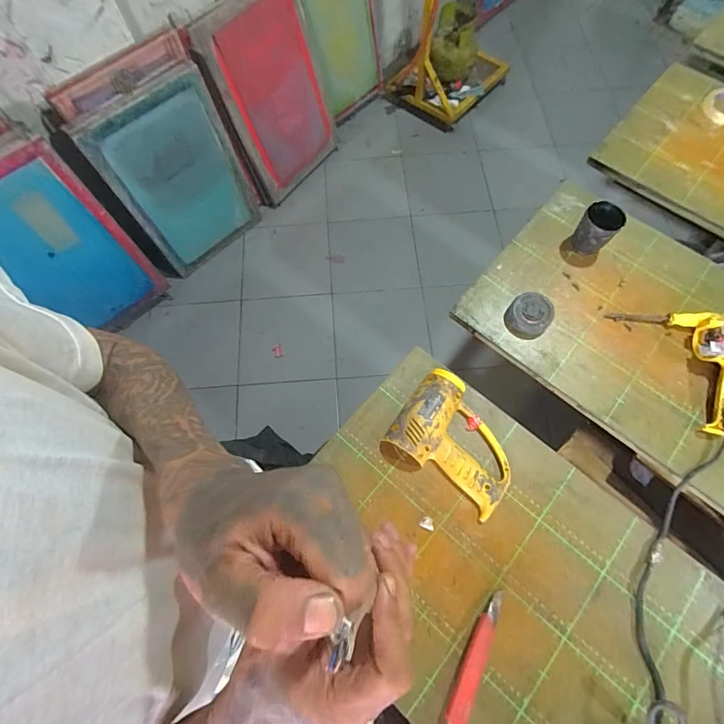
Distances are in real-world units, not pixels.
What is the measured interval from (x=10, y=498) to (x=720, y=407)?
0.834 m

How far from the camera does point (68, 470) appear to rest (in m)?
0.239

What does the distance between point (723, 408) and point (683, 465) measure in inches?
4.36

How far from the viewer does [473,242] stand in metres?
1.855

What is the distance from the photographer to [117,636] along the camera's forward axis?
0.775 ft

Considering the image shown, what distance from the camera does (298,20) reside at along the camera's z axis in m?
1.635

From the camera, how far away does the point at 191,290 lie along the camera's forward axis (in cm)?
178.2

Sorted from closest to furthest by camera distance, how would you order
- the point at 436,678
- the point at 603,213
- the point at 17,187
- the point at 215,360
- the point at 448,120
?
1. the point at 436,678
2. the point at 603,213
3. the point at 17,187
4. the point at 215,360
5. the point at 448,120

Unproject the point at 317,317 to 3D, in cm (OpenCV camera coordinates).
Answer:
(-19.4, -19.4, 175.2)

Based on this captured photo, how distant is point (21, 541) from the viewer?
7.86 inches

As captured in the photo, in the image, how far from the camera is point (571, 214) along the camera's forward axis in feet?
2.601

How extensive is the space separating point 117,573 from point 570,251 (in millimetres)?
815

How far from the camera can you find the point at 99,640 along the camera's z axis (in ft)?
0.732

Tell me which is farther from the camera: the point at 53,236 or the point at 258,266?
the point at 258,266

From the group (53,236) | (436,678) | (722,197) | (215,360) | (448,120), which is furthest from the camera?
(448,120)

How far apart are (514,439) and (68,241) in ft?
4.870

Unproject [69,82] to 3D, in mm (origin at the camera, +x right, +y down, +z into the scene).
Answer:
(-891, -852, 1224)

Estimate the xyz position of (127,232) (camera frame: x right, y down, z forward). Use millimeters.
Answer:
(-865, -476, 1480)

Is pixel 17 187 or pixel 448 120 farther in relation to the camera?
pixel 448 120

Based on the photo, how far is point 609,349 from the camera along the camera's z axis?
68.0 centimetres

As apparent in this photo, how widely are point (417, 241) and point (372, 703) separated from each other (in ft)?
6.182

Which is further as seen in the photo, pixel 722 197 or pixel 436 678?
pixel 722 197

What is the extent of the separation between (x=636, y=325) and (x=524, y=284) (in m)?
0.201
